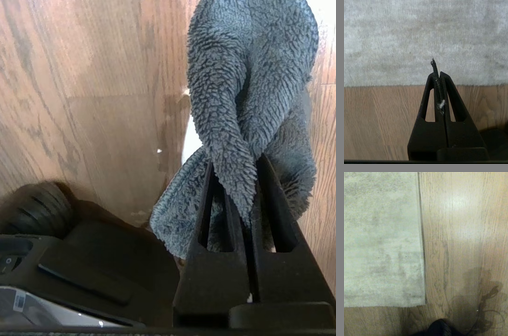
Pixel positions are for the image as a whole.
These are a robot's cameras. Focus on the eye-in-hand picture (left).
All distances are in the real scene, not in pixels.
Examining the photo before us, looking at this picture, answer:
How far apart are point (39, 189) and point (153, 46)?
1.047 ft

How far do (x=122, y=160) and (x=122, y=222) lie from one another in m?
0.14

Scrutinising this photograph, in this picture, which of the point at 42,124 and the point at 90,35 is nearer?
the point at 90,35

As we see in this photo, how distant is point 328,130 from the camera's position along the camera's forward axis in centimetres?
44.6

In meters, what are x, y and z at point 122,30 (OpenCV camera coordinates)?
(-0.062, -0.191, 0.424)

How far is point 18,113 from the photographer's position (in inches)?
20.22

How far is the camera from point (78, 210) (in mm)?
597

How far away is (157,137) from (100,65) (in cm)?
13.6

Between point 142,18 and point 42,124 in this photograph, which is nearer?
point 142,18

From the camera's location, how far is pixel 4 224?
50.0 cm

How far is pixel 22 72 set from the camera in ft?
1.57

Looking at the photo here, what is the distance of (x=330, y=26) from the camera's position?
0.38 meters

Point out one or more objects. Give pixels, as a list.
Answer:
- cloth [250, 93]

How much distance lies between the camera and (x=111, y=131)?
0.51 metres

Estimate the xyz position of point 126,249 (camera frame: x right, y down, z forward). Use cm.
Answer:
(-7.2, 14.0, 53.4)

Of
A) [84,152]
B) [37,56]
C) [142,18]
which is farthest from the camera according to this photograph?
[84,152]

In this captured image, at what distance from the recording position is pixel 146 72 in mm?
449

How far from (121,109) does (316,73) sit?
299mm
